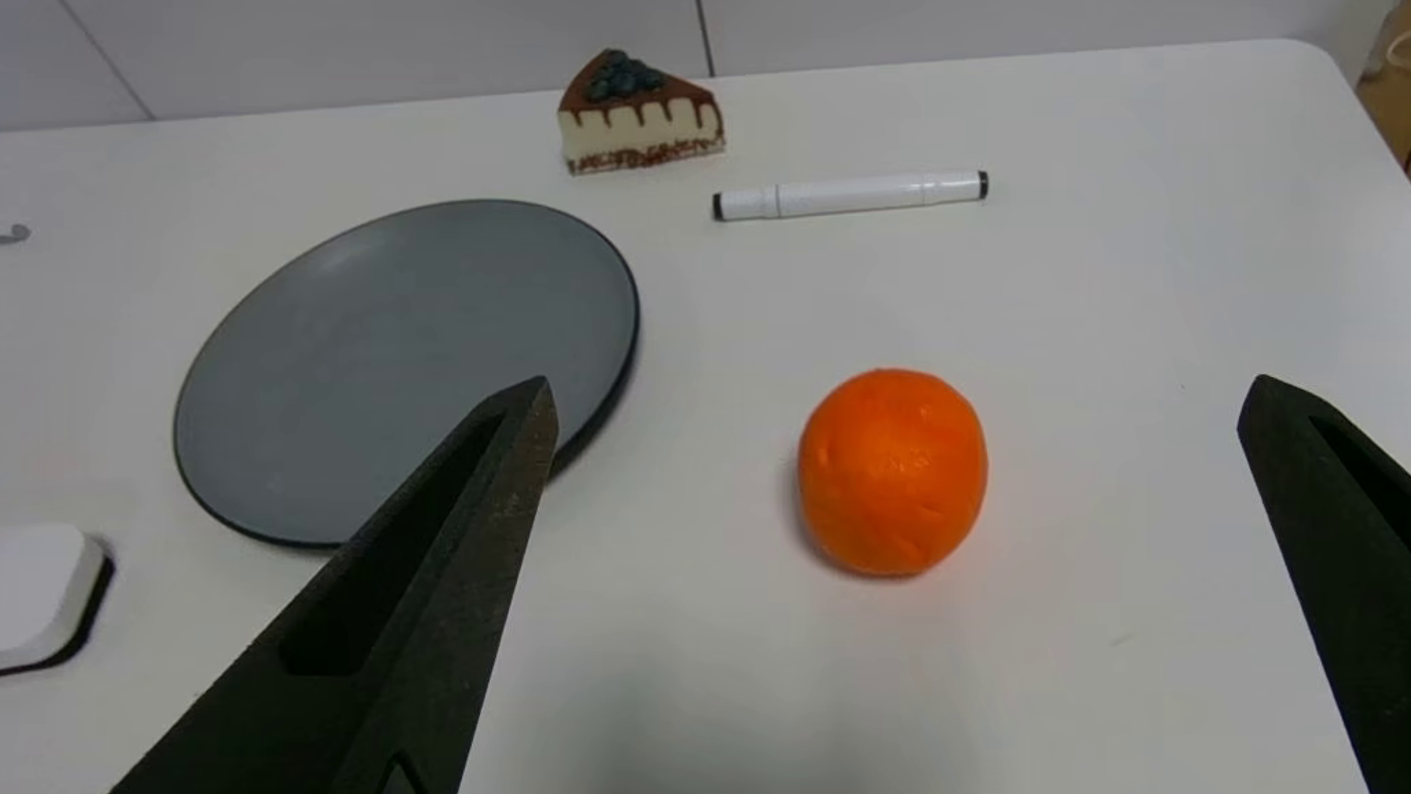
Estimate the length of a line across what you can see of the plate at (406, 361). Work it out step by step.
Actual size: about 22.5 cm
Edge pixels: (174, 450), (633, 279)
Size in the image = sqrt((633 - 174)^2 + (450 - 279)^2) = 490 px
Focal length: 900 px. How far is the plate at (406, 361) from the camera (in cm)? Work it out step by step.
Depth = focal length * actual size / size in the image = 900 * 22.5 / 490 = 41.3 cm
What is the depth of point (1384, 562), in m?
0.092
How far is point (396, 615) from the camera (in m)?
0.084
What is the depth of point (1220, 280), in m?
0.452
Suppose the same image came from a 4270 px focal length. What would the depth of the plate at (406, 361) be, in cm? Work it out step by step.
Depth = focal length * actual size / size in the image = 4270 * 22.5 / 490 = 196.1 cm
